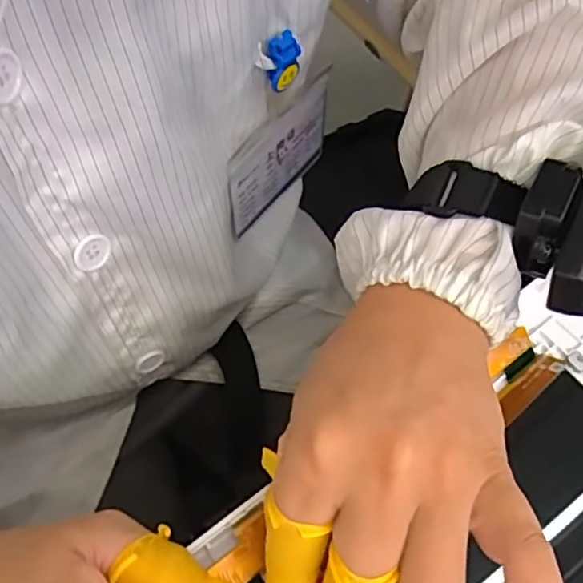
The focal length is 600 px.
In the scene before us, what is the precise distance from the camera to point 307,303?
1.737ft

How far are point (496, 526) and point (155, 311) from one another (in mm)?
220

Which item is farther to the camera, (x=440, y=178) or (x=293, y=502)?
(x=440, y=178)

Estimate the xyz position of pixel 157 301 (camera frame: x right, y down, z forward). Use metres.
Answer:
(-0.076, 0.006, 0.341)

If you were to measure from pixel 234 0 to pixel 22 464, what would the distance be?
32.6 cm

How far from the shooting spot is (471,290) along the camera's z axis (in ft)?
0.759

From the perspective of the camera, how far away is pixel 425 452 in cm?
19.0

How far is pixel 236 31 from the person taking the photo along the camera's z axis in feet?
0.910

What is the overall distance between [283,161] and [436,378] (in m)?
0.213

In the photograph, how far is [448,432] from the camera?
0.649 ft

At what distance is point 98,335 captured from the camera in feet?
1.084

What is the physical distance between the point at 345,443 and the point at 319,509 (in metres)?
0.024

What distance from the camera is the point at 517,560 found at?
180 mm

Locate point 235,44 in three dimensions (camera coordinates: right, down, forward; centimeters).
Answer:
(-2.6, -11.6, 28.2)

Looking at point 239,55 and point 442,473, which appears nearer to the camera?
point 442,473

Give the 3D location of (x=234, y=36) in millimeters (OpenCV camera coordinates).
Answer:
(-26, -118, 278)

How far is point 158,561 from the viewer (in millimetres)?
213

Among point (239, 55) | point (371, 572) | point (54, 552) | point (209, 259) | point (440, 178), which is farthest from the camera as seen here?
point (209, 259)

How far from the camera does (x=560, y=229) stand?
8.91 inches

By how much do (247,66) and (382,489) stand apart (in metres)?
0.210

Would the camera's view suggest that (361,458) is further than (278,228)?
No

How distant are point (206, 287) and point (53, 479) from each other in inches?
7.15

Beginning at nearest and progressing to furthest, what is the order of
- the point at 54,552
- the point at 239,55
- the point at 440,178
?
1. the point at 54,552
2. the point at 440,178
3. the point at 239,55
